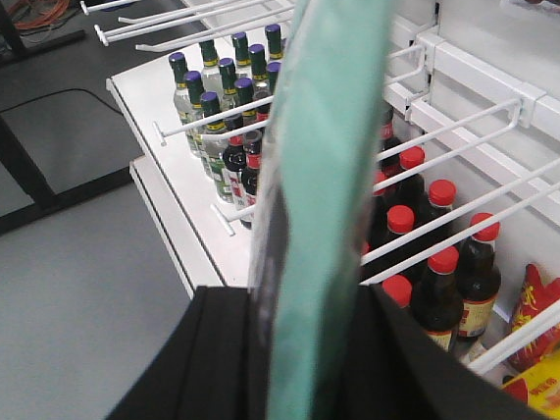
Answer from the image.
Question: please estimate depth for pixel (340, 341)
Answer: 8.8 cm

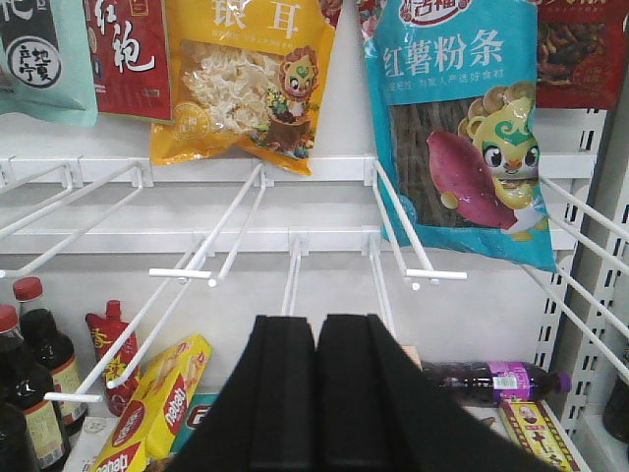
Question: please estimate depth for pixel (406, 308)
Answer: 70.0 cm

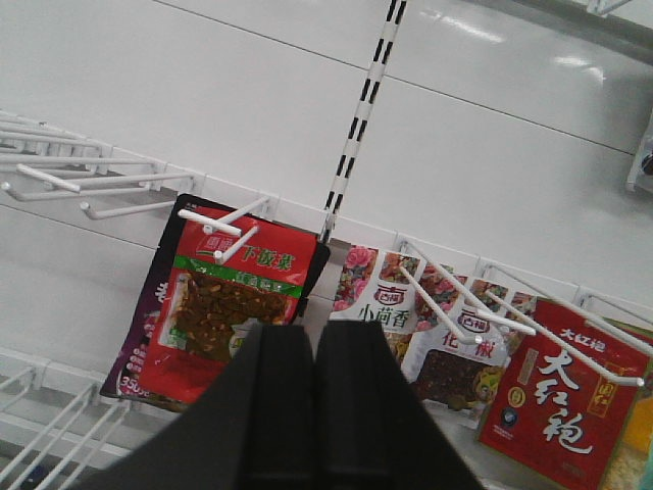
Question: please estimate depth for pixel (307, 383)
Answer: 9.5 cm

